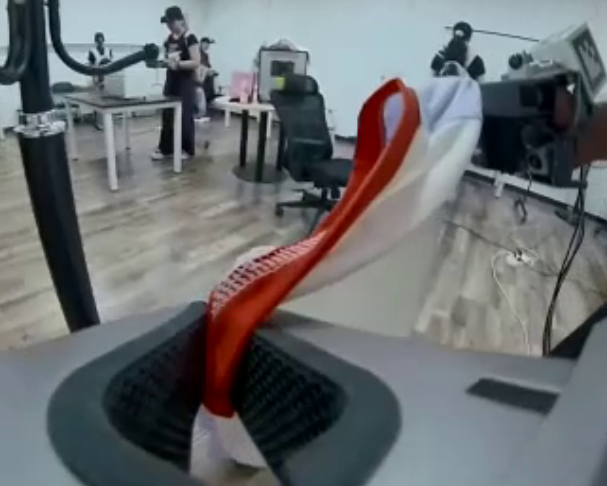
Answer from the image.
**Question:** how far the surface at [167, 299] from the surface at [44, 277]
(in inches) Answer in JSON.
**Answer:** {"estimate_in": 26.8}

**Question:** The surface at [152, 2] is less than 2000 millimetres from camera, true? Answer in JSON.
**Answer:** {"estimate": false}

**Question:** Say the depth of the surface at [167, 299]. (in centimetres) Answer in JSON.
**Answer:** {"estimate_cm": 126.1}

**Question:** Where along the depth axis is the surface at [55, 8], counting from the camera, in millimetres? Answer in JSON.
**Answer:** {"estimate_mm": 133}

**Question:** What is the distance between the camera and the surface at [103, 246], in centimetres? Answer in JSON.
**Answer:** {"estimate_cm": 141.3}

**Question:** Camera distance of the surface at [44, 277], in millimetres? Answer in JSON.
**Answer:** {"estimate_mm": 1089}

